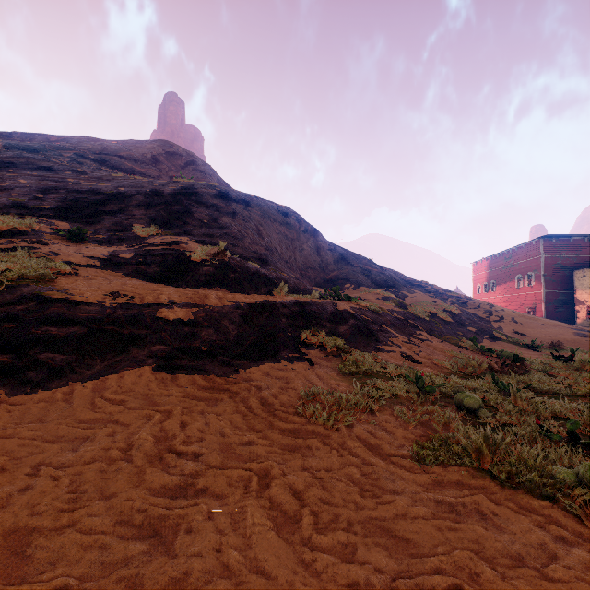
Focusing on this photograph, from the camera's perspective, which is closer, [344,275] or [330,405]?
[330,405]

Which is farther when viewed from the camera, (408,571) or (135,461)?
(135,461)

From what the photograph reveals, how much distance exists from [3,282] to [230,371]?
12.6 feet

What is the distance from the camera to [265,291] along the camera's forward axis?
966cm

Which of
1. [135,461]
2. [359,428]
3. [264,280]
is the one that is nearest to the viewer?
[135,461]

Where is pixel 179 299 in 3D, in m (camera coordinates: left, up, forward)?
(2.31, -0.08, 5.90)

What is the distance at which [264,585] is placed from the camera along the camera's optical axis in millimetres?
1384

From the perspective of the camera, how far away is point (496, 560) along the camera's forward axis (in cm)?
159

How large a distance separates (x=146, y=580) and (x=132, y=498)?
2.00 ft

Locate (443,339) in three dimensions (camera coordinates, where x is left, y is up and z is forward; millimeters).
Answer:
(-5713, -1716, 11320)

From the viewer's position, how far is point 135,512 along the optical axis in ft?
5.88

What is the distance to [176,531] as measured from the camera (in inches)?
66.9

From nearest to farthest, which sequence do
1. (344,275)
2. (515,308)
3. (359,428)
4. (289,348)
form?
(359,428) < (289,348) < (344,275) < (515,308)

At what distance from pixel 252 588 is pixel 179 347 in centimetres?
368

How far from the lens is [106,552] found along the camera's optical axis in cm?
150

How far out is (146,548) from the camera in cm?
156

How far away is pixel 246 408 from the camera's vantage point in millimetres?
3553

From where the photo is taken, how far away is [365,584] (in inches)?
54.9

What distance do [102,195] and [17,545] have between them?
14.5m

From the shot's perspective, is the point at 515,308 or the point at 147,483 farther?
the point at 515,308

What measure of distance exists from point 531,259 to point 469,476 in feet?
139

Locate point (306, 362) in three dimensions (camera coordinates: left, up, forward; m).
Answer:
(-0.22, -1.27, 5.51)

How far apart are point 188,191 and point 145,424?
50.2 feet
